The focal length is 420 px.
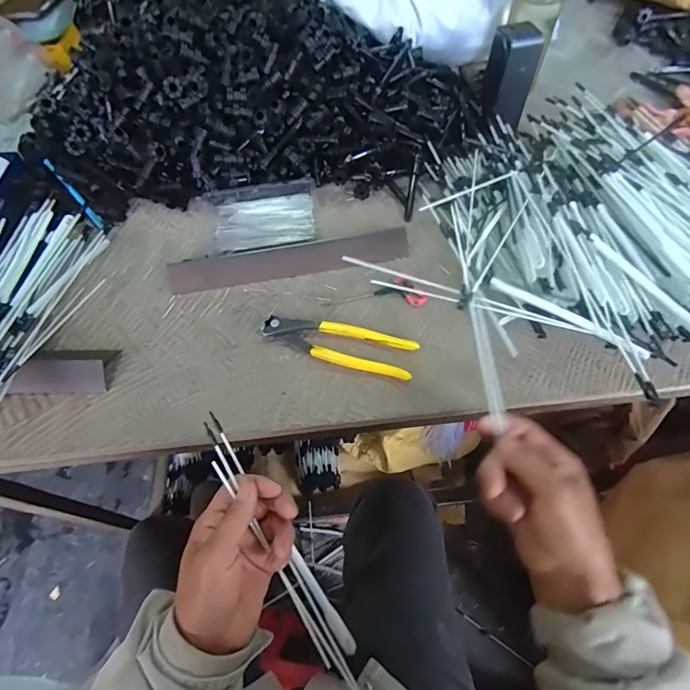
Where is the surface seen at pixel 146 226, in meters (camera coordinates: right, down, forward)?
(-0.265, -0.158, 0.557)

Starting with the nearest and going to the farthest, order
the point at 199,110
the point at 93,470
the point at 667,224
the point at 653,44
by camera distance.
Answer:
the point at 667,224, the point at 199,110, the point at 653,44, the point at 93,470

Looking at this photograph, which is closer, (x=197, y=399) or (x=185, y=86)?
(x=197, y=399)

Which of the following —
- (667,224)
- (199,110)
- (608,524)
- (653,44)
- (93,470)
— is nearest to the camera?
(667,224)

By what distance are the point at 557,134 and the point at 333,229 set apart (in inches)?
11.18

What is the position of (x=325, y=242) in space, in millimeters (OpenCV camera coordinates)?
(-24, -125, 509)

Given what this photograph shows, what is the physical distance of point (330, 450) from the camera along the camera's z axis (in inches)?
39.98

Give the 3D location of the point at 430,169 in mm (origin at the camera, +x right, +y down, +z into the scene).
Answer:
(116, -238, 566)

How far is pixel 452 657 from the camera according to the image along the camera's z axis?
0.487 meters

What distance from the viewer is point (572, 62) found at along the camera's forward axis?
2.538 feet

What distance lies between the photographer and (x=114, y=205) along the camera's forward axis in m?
0.565

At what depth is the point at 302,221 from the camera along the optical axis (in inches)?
21.24

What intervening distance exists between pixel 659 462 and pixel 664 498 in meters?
0.061

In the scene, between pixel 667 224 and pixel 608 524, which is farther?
pixel 608 524

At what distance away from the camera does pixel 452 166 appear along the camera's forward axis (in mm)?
567

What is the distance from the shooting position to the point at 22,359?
1.337 ft

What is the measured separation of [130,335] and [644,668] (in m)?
0.515

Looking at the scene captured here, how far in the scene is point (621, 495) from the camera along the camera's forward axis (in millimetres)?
685

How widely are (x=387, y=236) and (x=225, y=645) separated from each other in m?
0.426

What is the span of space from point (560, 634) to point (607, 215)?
38.5cm

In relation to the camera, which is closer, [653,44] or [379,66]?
[379,66]

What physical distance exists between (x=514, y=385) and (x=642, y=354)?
0.360 feet

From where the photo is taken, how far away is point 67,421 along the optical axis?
0.409 meters
